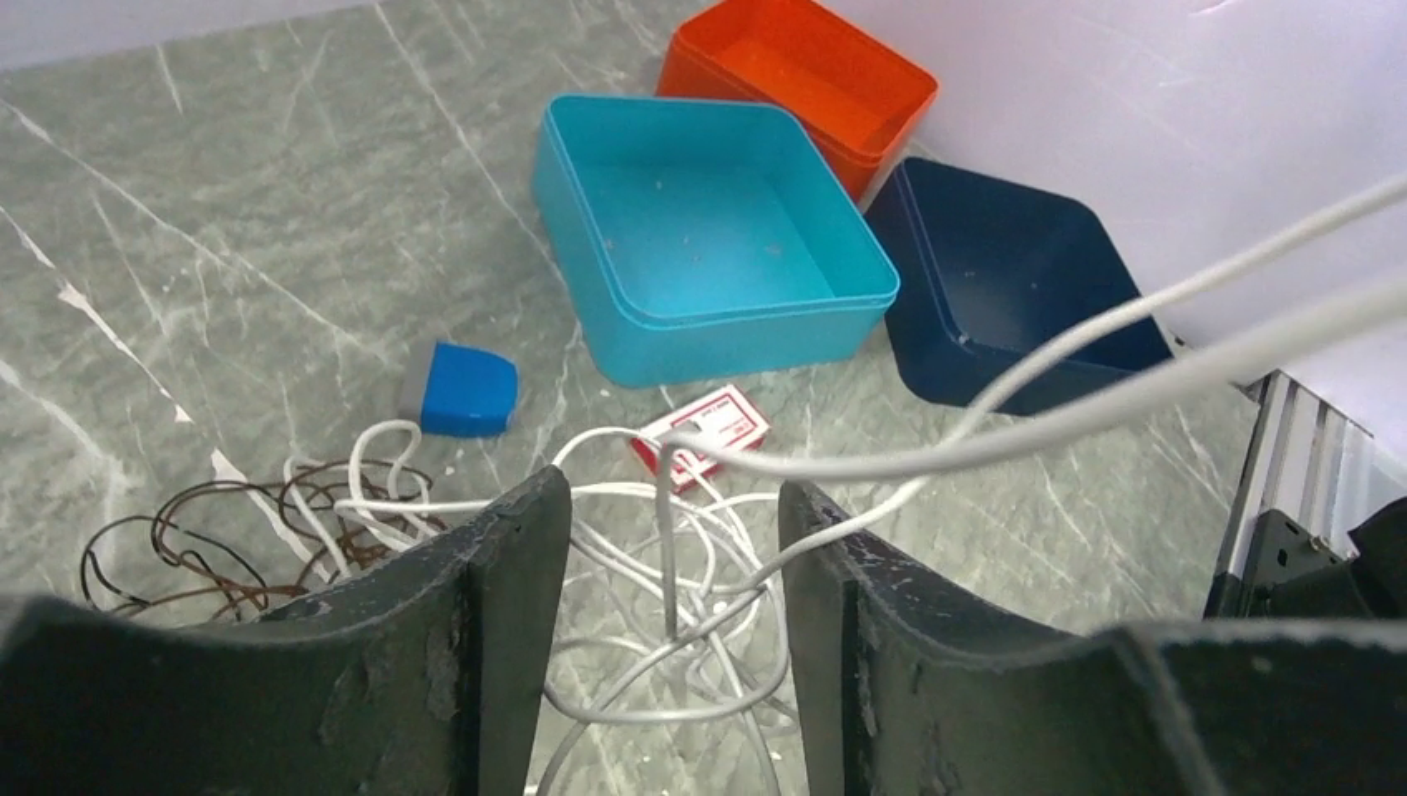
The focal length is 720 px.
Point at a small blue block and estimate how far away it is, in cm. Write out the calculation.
Position in the image: (462, 380)
Edges: (406, 379), (515, 406)
Size in the image = sqrt((515 - 406)**2 + (406 - 379)**2) = 112 px
Actual size ~ 5.2 cm
Depth = focal length * actual size / size in the image = 720 * 5.2 / 112 = 33.4 cm
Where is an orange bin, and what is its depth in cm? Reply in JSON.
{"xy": [764, 50], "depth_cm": 66.5}
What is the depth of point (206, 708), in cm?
4.6
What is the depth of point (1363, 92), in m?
0.507
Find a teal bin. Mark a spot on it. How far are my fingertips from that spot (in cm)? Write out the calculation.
Where the fingertips would meet: at (672, 486), depth ~ 14.9 cm
Teal bin: at (725, 266), depth ~ 48.0 cm
Forward = object depth - fingertip depth = 48.0 - 14.9 = 33.1 cm
Right of the fingertips ~ 2.2 cm
Down from the fingertips ~ -10.9 cm
Total distance = sqrt(forward**2 + right**2 + down**2) = sqrt(33.1**2 + 2.2**2 + (-10.9)**2) = 34.9 cm
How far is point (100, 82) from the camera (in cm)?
40.7
